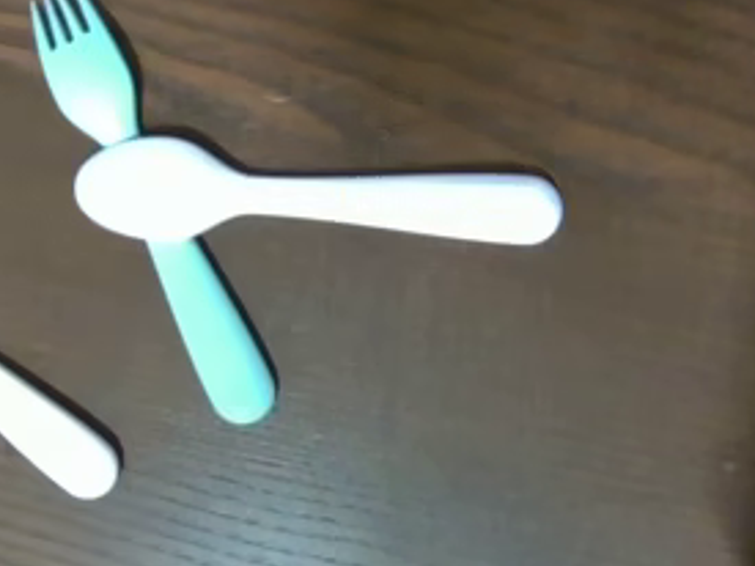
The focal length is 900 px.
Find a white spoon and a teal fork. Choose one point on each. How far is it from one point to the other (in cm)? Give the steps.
White spoon: pixel (160, 190), depth ≈ 29.4 cm
Teal fork: pixel (89, 72), depth ≈ 29.2 cm
Offset across the image ≈ 4.5 cm
Depth offset = 29.4 - 29.2 = 0.2 cm
Straight-line distance = √(offset across the image² + depth offset²) = √(4.5² + 0.2²) = 4.5 cm
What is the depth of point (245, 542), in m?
0.31
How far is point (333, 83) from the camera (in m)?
0.29
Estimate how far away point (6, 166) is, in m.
0.30
